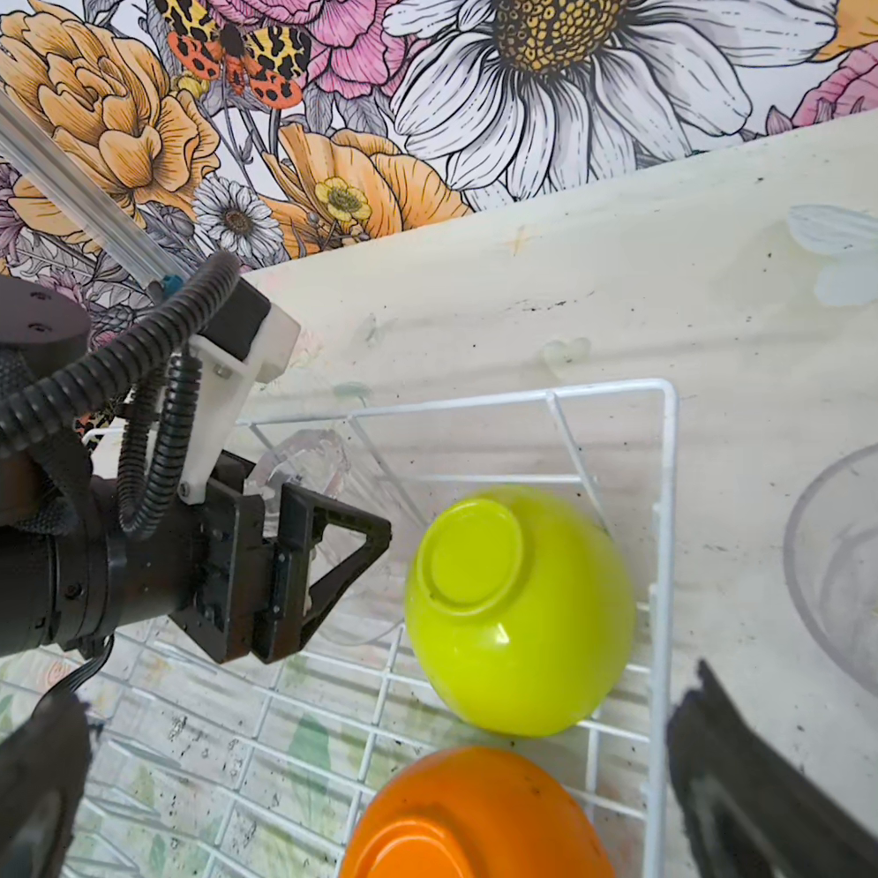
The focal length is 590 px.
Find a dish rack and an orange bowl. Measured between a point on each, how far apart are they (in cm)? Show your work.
Dish rack: at (244, 757), depth ≈ 37.1 cm
Orange bowl: at (474, 820), depth ≈ 21.4 cm
Offset across the image ≈ 13.7 cm
Depth offset = 37.1 - 21.4 = 15.7 cm
Straight-line distance = sqrt(offset across the image^2 + depth offset^2) = sqrt(13.7^2 + 15.7^2) = 20.8 cm
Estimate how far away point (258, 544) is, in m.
0.238
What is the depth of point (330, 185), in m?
0.636
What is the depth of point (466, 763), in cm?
24.3
